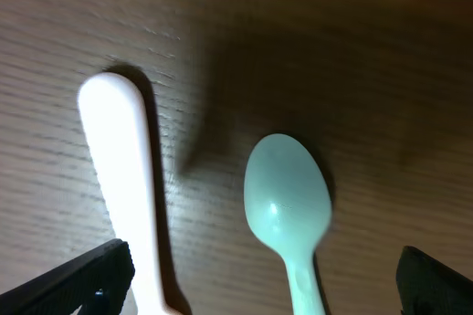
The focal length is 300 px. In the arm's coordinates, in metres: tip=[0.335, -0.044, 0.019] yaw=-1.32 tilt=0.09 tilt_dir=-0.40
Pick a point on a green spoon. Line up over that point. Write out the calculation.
Green spoon: at (288, 205)
Going straight down, the gripper lands at: (256, 227)
Error right in the picture ≈ 0.012 m
Error up in the picture ≈ 0.009 m
Picture right, in the arm's axes = (cos(yaw), sin(yaw)) = (cos(-1.32), sin(-1.32)) = (0.248, -0.969)
Picture up, in the arm's axes = (-sin(yaw), cos(yaw)) = (0.969, 0.248)
Move = error right * picture right + error up * picture up = 0.012 * (0.248, -0.969) + 0.009 * (0.969, 0.248) = (0.012, -0.009) m
Goal = tip + move = (0.335, -0.044) + (0.012, -0.009) = (0.347, -0.053) m
Length of the move = sqrt(0.012^2 + (-0.009)^2) = 0.015 m
Lined up before moving (within 0.02 m)? 0.015 < 0.02, so yes
